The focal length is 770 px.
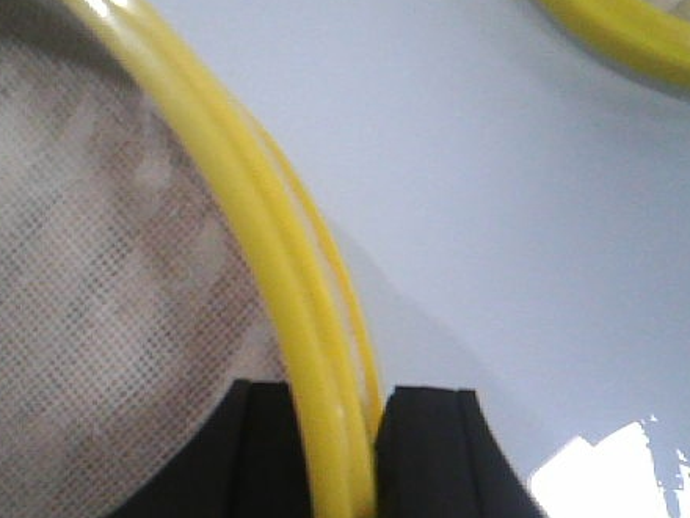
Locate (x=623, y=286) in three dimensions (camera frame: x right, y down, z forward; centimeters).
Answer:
(10.4, 1.0, 28.7)

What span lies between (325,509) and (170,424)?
6.2cm

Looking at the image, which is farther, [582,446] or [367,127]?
[367,127]

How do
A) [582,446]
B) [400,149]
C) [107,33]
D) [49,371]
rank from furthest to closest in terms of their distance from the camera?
[400,149], [582,446], [49,371], [107,33]

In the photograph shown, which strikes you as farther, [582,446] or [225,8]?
[225,8]

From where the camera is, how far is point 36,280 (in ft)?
0.483

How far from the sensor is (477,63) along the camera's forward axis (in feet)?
0.993

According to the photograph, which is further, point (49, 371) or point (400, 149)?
point (400, 149)

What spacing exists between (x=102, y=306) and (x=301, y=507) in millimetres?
73

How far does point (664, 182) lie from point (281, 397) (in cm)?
23.4

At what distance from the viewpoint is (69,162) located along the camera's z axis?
0.147 meters

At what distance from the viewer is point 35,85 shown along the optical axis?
0.481ft

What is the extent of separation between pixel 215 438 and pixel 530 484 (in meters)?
0.199

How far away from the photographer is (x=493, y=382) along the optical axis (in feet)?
0.908

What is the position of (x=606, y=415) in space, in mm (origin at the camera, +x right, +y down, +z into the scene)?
(94, 56, 277)

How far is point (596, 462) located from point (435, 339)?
7.1cm

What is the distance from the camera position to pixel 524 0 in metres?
0.309

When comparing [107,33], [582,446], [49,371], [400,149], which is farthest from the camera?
[400,149]

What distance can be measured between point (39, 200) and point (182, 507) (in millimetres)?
87

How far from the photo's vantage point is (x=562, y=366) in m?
0.279

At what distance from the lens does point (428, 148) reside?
0.965ft

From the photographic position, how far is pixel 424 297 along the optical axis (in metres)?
0.282

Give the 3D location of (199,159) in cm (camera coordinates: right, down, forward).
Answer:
(-1.8, -1.2, 9.5)
